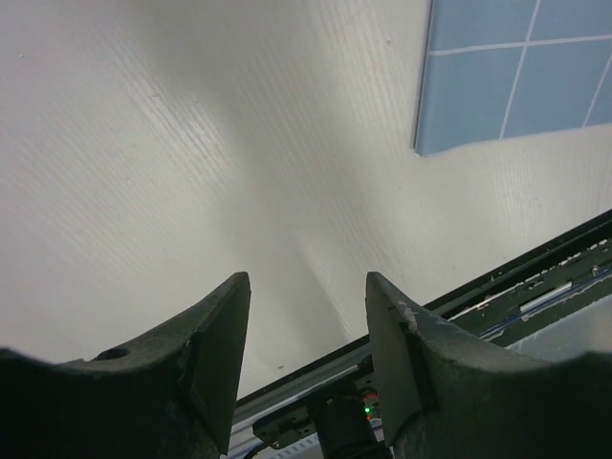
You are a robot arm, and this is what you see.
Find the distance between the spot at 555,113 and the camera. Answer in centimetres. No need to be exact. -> about 30 centimeters
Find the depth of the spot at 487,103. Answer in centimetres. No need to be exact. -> about 28 centimeters
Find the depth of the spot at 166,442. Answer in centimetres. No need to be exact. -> about 7 centimeters
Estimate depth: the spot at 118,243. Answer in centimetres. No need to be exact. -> about 26 centimeters
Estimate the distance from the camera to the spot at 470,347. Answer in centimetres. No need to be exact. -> about 8 centimeters
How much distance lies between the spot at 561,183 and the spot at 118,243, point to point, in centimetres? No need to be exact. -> about 39 centimeters
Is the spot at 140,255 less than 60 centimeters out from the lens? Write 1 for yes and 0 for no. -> 1
